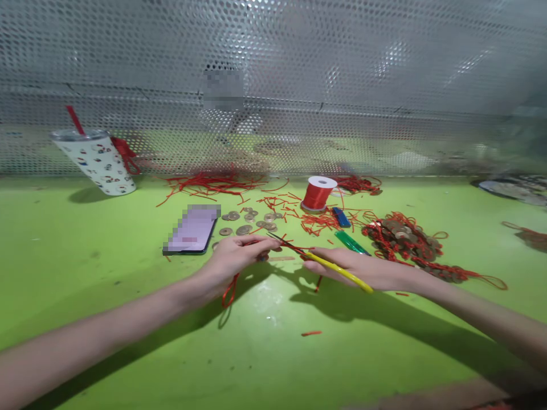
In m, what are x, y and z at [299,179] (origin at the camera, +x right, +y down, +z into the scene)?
(0.086, -0.116, 0.603)

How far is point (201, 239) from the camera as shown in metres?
0.338

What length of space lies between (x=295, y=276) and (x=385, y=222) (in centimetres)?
26.5

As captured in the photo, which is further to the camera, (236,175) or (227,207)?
(236,175)

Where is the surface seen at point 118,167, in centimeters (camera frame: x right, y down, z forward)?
(-35.6, -11.4, 40.6)

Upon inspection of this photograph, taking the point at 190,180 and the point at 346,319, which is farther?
the point at 190,180

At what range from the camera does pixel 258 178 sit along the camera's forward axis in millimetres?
596

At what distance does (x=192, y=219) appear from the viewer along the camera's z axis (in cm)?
38.6

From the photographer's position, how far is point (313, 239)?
1.239 feet

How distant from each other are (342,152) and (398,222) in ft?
2.181

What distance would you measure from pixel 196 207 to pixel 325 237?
0.979 ft

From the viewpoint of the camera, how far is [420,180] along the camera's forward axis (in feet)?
2.316

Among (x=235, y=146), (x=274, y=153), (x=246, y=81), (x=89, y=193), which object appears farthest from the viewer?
(x=274, y=153)

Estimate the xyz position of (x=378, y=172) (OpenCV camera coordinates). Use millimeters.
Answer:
(421, -173, 722)

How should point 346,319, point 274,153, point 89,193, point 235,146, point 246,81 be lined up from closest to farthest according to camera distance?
point 346,319 → point 89,193 → point 246,81 → point 235,146 → point 274,153

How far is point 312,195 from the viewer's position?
0.437 m

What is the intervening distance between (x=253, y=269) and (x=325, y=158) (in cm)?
76.2

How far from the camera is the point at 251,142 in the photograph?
0.740 meters

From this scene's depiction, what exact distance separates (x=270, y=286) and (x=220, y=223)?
0.640 feet

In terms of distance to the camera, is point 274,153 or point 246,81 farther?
point 274,153

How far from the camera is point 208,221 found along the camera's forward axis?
0.384 metres

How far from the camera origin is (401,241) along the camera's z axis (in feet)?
1.177

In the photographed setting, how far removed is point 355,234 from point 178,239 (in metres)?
0.365
